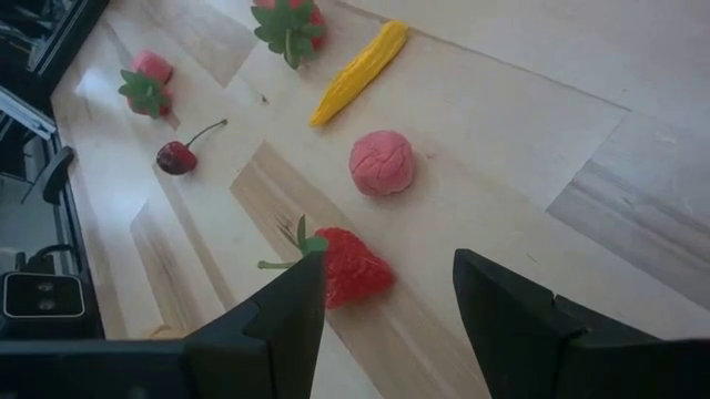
A person stands opposite the camera, facing it. Is 'reach right from the pink ball' the right advice for getting the cherry at x=178, y=157? Format: JSON
Answer:
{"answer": "yes"}
To crop this photo so the cherry at x=178, y=157 stays in but the pink ball is cut off, which side should I trim from, left or right? Format: JSON
Answer:
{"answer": "right"}
